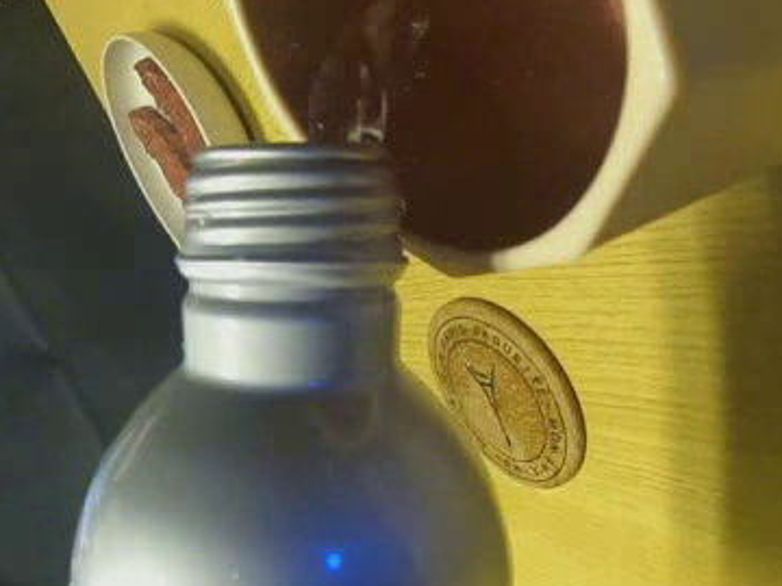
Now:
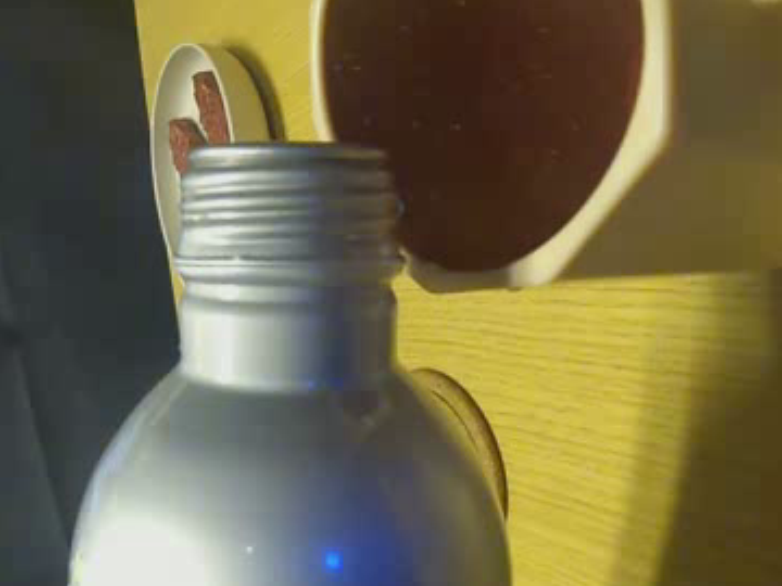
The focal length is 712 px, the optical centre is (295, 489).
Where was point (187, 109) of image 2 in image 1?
[141, 98]
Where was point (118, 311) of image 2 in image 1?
[146, 301]
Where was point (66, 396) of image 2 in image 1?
[121, 402]
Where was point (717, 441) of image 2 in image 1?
[772, 321]
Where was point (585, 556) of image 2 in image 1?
[675, 455]
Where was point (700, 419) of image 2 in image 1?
[749, 302]
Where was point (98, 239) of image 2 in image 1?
[99, 245]
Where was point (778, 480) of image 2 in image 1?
out of view
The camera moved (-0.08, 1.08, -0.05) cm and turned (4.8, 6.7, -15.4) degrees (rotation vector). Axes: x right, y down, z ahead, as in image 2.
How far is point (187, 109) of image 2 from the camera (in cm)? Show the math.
Match in image 1: (141, 98)
Lens distortion: too large to triangulate
Depth by eye ≈ 43.4 cm
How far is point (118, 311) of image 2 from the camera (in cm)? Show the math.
Match in image 1: (146, 301)
Lens distortion: too large to triangulate
Depth by eye ≈ 72.5 cm
